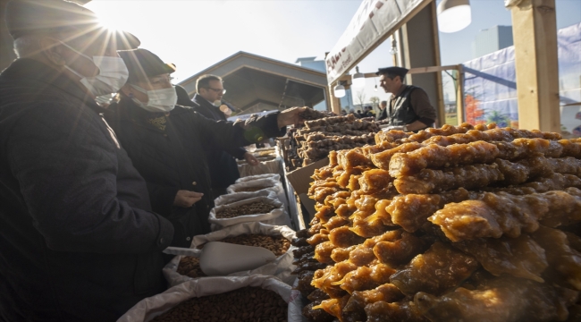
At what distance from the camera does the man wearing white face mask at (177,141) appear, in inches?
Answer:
64.5 in from the camera.
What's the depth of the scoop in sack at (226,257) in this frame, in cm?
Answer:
123.6 cm.
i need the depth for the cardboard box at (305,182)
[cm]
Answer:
Close to 133.2 cm.
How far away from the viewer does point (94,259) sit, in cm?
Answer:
106.6 cm from the camera.
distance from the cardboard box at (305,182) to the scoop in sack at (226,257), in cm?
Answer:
Approximately 41.7 cm.
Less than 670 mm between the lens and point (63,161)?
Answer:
No.
